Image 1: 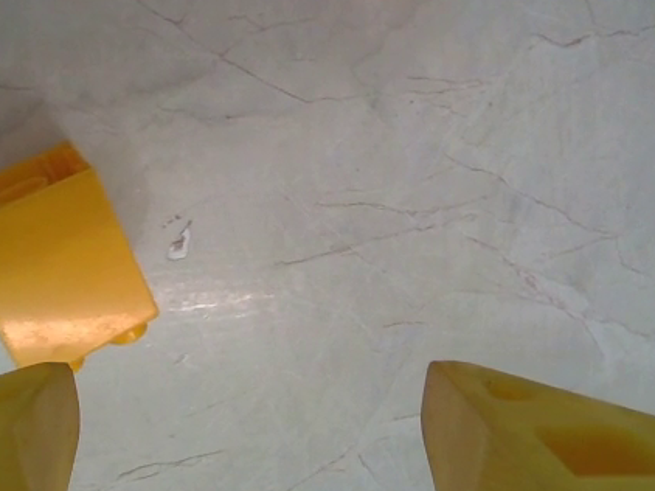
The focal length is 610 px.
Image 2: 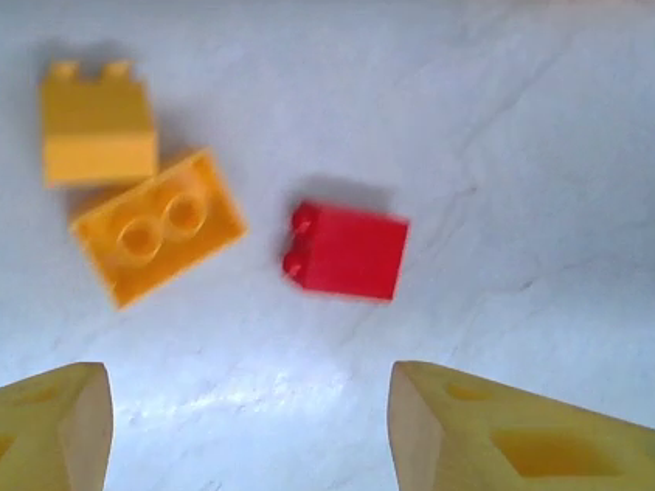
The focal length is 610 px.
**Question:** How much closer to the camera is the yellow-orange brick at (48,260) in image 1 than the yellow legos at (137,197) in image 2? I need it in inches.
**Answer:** 2.5 inches

